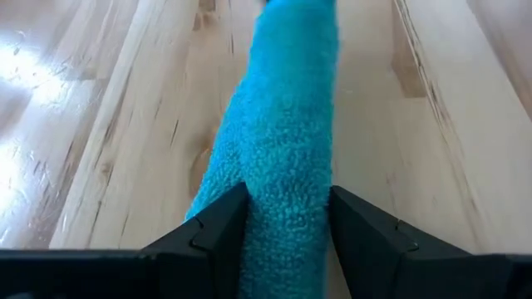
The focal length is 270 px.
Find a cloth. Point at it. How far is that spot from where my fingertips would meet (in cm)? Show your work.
Where the fingertips would meet: at (293, 198), depth ≈ 11.0 cm
Cloth: at (283, 158), depth ≈ 10.2 cm
Ahead = object depth − fingertip depth = 10.2 − 11.0 = -0.8 cm
Right of the fingertips ≈ -0.5 cm
Down from the fingertips ≈ -1.7 cm
Total distance = √(ahead² + right² + down²) = √((-0.8)² + (-0.5)² + (-1.7)²) = 1.9 cm
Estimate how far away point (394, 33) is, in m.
0.152
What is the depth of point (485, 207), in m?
0.107
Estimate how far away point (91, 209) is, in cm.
11.4
